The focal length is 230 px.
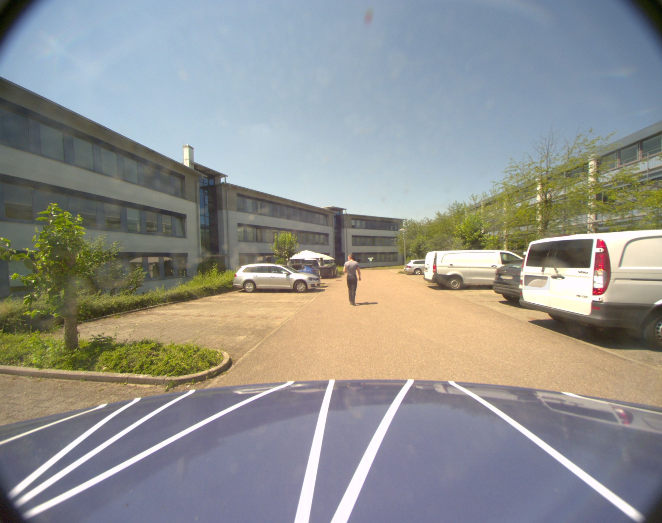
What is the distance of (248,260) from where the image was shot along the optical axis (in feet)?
85.1

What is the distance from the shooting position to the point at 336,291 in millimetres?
12734

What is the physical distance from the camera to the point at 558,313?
4.25 metres

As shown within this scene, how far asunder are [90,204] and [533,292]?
19.8 metres

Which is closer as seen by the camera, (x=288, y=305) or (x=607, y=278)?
(x=607, y=278)

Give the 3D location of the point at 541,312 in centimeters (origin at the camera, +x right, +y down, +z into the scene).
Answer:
(416, 97, 464)

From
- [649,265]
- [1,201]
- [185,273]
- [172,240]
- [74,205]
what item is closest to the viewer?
[649,265]

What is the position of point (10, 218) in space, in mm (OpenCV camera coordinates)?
(-13925, -1978, 10052)

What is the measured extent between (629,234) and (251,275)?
57.2 feet

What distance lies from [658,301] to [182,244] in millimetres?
23242

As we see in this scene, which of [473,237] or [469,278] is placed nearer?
[469,278]

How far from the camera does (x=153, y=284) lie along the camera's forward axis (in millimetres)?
16286

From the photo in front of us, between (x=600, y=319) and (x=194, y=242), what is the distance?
23.3 m

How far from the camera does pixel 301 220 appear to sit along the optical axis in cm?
3368

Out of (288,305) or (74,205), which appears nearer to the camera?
(288,305)

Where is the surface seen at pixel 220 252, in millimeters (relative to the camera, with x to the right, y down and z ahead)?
(-11436, -1216, 23840)

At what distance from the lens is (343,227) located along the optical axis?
4256 centimetres

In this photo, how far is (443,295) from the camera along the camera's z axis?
10.3 metres

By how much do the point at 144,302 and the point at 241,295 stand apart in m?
4.30

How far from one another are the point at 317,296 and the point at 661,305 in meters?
9.67

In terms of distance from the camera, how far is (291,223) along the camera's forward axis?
103ft

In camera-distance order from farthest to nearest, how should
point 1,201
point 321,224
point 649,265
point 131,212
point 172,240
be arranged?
point 321,224 > point 172,240 > point 131,212 > point 1,201 > point 649,265

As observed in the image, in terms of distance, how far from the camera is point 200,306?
903cm
